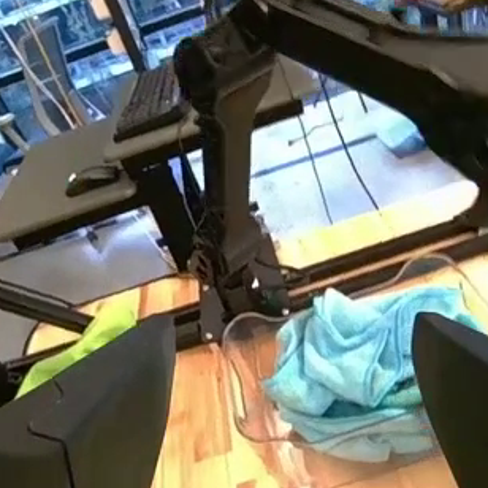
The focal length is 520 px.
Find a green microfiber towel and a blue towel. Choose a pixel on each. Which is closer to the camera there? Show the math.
Green microfiber towel: pixel (113, 309), depth ≈ 65.2 cm
Blue towel: pixel (343, 388), depth ≈ 46.1 cm
Compare the depths: 46.1 < 65.2
Closer to the camera: blue towel
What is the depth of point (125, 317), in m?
0.650
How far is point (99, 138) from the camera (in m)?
1.420
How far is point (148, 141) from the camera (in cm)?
103.2
